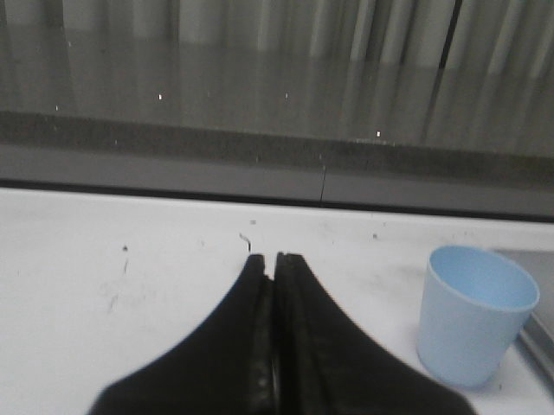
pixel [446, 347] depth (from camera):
314 millimeters
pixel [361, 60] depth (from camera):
1103 millimeters
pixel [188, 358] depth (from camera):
66 millimeters
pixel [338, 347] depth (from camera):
71 millimeters
